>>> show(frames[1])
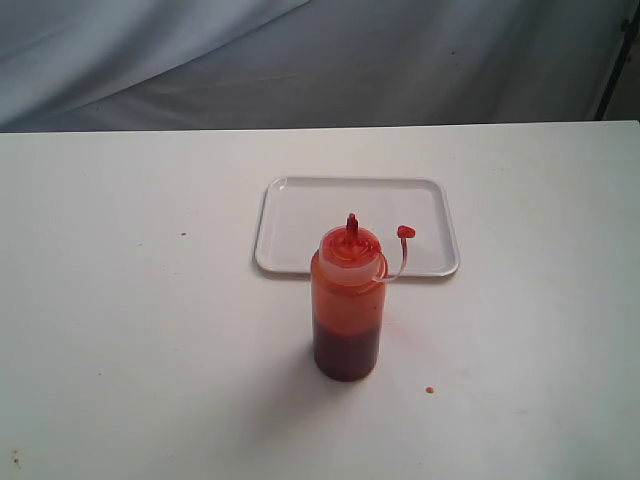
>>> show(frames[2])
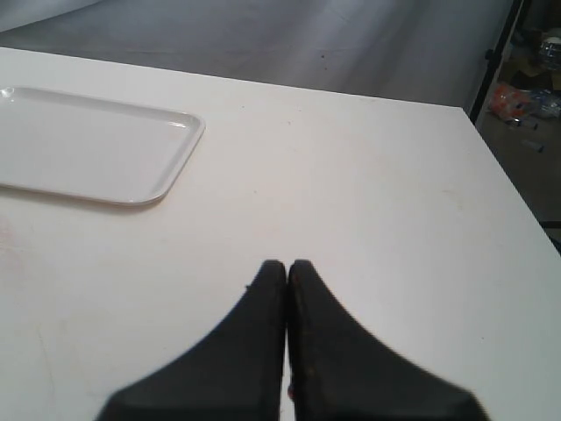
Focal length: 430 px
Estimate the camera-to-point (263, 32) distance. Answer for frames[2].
128.0 cm, roughly.
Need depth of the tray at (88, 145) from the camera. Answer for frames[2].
About 50.9 cm from the camera.
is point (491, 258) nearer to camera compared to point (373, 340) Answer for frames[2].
Nope
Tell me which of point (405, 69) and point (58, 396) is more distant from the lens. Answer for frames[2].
Looks like point (405, 69).
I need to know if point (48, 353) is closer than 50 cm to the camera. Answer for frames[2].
Yep
